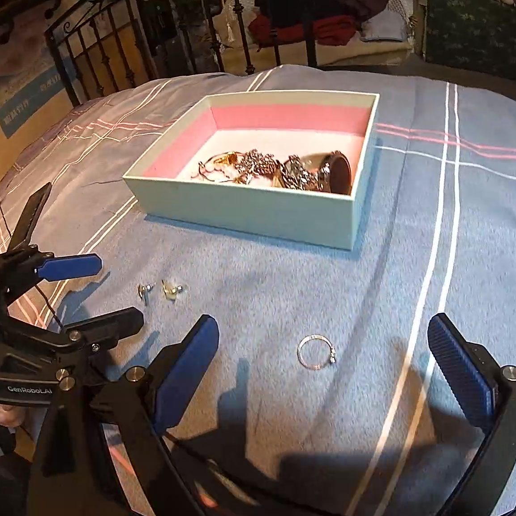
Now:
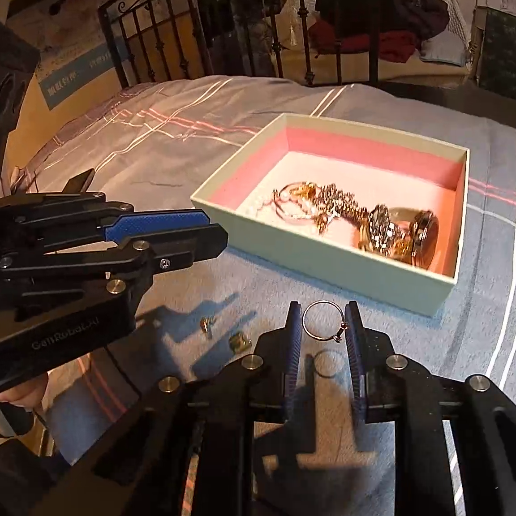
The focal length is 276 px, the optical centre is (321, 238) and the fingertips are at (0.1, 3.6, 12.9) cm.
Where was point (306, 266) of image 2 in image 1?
[226, 219]
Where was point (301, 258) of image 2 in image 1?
[220, 210]
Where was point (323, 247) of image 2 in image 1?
[236, 192]
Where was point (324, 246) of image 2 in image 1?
[237, 190]
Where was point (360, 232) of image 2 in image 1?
[273, 182]
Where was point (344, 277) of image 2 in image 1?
[256, 221]
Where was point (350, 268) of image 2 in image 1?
[262, 209]
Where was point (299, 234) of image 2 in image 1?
[215, 184]
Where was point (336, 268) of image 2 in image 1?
[250, 214]
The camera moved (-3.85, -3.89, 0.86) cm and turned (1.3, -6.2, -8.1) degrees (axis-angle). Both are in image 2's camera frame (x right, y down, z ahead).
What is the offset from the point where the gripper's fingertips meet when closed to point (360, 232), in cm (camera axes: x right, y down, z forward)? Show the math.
In image 1: (273, 182)
Lens distortion: small
Corrected for the turn = (273, 182) rotated by (-1.3, 6.2, 8.1) degrees = (311, 185)
Parallax in x = 311 - 360 = -49 px
Pixels from centre = 311 - 321 = -10 px
Depth = (focal length × move right - pixels from centre × move ahead) / parallax = (276 × (-3.85) - (-10) × 0.86) / (-49) = (-1062.6 - (-8.6)) / (-49) = -1054 / (-49) = 21.5 cm
Right of the camera = (x - centre x) × depth / focal length = (360 - 321) × 21.5 / 276 = 3.0 cm
Down from the camera = (y - centre y) × depth / focal length = (232 - 238) × 21.5 / 276 = -0.5 cm
Offset = (right, down, depth) - fingertips = (3.0, -0.5, 21.5) - (0.1, 3.6, 12.9) = (2.9, -4.1, 8.6) cm
Is that point where the fingertips would close? no
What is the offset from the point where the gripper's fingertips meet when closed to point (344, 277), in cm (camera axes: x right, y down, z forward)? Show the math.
In image 1: (256, 221)
Lens distortion: small
Corrected for the turn = (256, 221) rotated by (-1.3, 6.2, 8.1) degrees = (289, 221)
Parallax in y = 221 - 277 = -56 px
Pixels from centre = 221 - 238 = -17 px
Depth = (focal length × move down - pixels from centre × move ahead) / parallax = (276 × (-3.89) - (-17) × 0.86) / (-56) = (-1073.64 - (-14.62)) / (-56) = -1059.02 / (-56) = 18.9 cm
Right of the camera = (x - centre x) × depth / focal length = (344 - 321) × 18.9 / 276 = 1.6 cm
Down from the camera = (y - centre y) × depth / focal length = (277 - 238) × 18.9 / 276 = 2.7 cm
Offset = (right, down, depth) - fingertips = (1.6, 2.7, 18.9) - (0.1, 3.6, 12.9) = (1.5, -0.9, 6.0) cm
Is that point where the fingertips would close? no
